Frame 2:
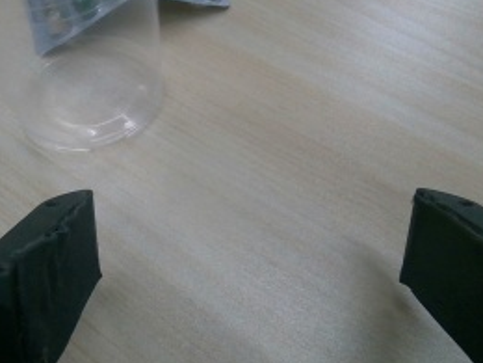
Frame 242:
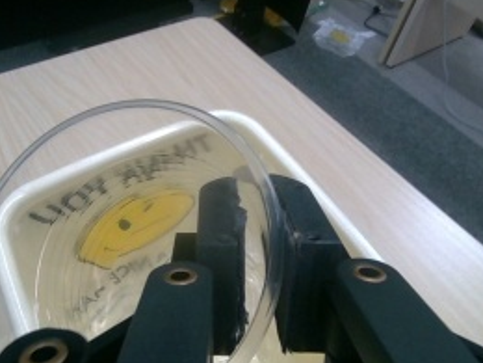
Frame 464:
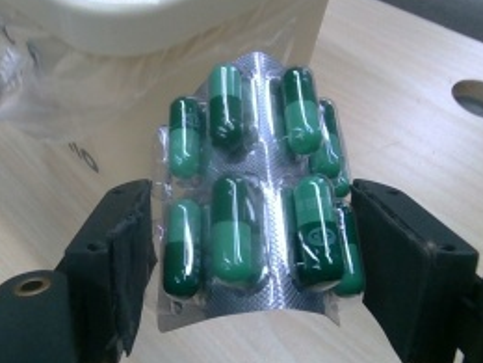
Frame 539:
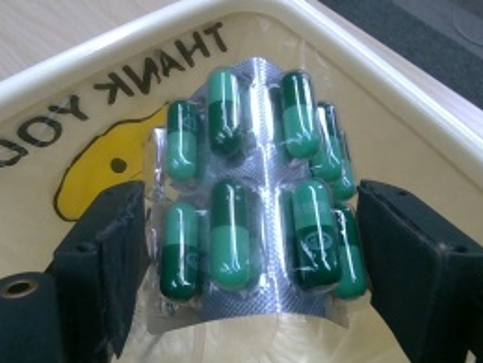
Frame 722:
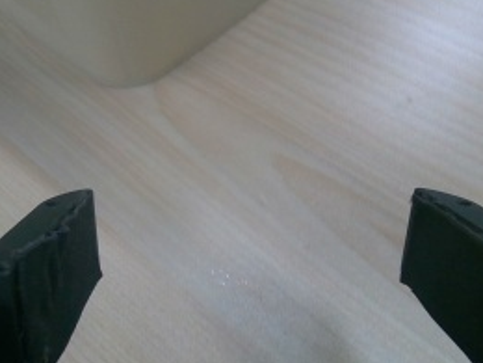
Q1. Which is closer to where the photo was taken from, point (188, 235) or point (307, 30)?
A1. Point (188, 235)

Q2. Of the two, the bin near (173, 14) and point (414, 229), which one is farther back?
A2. The bin near (173, 14)

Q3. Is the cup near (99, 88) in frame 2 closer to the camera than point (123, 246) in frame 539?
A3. No

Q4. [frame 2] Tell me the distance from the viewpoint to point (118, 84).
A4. 14.0 cm

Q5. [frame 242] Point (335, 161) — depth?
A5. 44.5 cm

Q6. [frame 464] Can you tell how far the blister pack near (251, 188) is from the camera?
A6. 8.4 cm

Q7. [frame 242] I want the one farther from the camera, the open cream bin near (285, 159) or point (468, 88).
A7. Point (468, 88)

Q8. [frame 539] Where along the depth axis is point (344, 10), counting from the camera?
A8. 145.6 cm

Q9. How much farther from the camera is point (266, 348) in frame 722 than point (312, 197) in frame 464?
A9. 4.6 cm

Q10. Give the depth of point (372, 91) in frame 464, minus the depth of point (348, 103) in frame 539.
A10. 17.0 cm

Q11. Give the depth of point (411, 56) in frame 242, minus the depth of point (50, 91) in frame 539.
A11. 160.2 cm

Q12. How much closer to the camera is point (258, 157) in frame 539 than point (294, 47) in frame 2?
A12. 6.6 cm

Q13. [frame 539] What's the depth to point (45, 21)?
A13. 36.8 cm

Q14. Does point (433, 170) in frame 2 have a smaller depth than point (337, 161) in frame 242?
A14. Yes

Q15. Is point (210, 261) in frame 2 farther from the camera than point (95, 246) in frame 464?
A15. Yes

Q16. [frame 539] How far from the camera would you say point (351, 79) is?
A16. 15.8 cm

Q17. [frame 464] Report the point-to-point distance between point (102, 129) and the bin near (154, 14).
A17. 5.7 cm

